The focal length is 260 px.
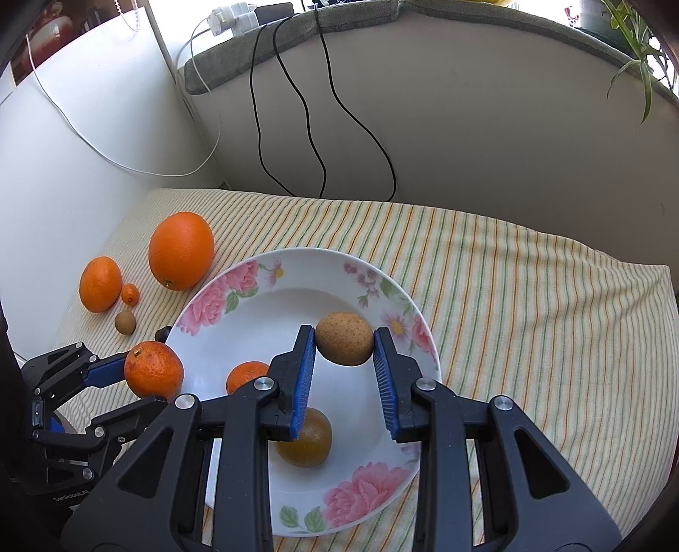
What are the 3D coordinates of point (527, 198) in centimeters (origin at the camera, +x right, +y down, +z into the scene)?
(27.3, -10.2, 30.0)

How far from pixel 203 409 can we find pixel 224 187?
1.996 ft

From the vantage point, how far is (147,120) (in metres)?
0.336

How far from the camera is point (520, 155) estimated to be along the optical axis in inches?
10.15

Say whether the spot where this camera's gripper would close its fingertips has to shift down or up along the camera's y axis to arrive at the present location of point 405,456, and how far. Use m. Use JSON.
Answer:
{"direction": "down", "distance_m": 0.048}

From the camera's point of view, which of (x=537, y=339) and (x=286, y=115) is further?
(x=286, y=115)

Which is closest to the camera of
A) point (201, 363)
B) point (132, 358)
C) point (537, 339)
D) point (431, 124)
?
point (132, 358)

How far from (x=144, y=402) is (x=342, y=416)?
110mm

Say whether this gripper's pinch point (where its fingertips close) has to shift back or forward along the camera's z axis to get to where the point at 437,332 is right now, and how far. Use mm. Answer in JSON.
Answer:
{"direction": "forward", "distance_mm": 24}

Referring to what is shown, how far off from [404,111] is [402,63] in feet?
0.225

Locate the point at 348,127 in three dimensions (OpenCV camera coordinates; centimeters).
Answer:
(1.1, -20.0, 33.2)

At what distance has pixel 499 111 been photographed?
0.227 m

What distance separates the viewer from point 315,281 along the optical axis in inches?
6.61

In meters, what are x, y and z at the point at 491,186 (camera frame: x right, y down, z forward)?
(0.218, -0.118, 0.319)

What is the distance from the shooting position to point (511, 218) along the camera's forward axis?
341mm

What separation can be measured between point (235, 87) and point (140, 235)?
0.909 feet

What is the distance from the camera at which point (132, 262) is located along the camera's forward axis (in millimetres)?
270

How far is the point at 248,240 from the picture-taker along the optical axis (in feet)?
0.782

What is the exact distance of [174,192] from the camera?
1.138 ft

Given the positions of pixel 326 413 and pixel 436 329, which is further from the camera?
pixel 436 329

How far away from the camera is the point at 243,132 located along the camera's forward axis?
1.298ft

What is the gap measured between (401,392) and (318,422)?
0.060 metres

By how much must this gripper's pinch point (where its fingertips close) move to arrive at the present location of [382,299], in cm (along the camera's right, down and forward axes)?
(2.3, -1.9, 1.6)

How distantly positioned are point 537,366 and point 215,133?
590 mm

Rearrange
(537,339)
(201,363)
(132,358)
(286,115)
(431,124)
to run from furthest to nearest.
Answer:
(286,115)
(431,124)
(201,363)
(537,339)
(132,358)

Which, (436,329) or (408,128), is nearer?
(436,329)

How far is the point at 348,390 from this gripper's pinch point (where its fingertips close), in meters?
0.034
